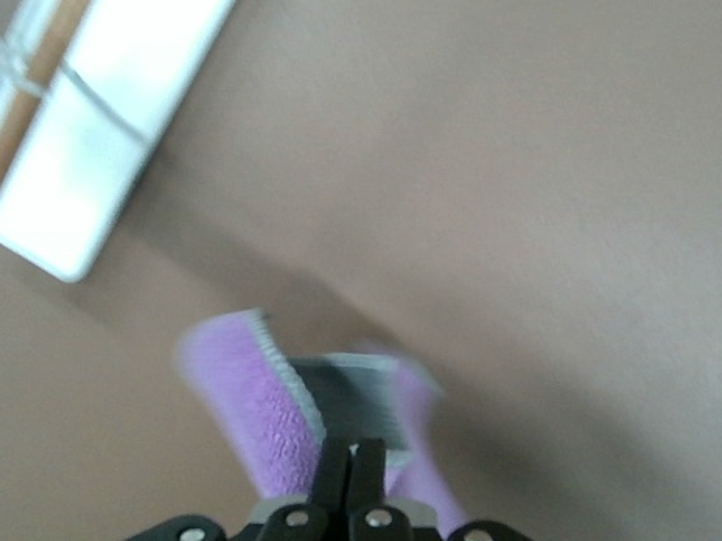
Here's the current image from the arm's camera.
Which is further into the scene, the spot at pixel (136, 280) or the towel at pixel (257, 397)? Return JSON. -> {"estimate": "spot at pixel (136, 280)"}
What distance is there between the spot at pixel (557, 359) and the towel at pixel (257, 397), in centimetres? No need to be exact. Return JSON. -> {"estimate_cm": 26}
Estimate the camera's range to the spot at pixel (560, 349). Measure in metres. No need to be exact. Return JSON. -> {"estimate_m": 0.39}
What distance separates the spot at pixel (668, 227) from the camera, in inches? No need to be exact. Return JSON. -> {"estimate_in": 15}
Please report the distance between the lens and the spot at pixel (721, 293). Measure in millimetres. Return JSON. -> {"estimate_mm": 375}
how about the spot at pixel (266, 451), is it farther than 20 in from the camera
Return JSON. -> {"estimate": false}
